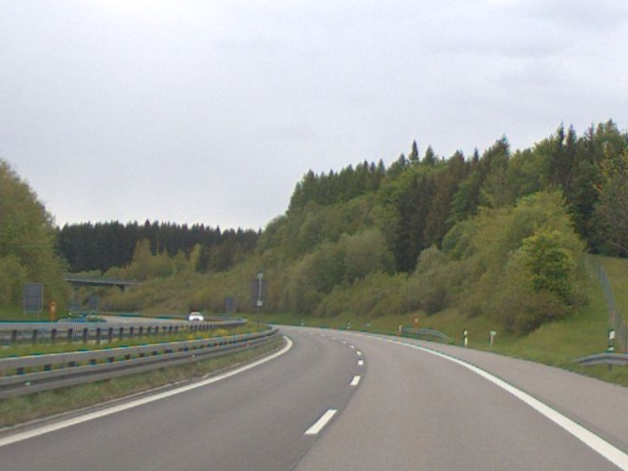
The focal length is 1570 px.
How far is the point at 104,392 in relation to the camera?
98.8 ft

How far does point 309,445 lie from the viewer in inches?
784

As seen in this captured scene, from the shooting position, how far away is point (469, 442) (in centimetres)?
2054

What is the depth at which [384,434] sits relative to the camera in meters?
22.0

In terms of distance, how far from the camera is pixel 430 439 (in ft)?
68.6

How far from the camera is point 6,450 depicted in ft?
64.1

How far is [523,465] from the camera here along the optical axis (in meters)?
17.0

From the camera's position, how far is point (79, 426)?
79.6 feet
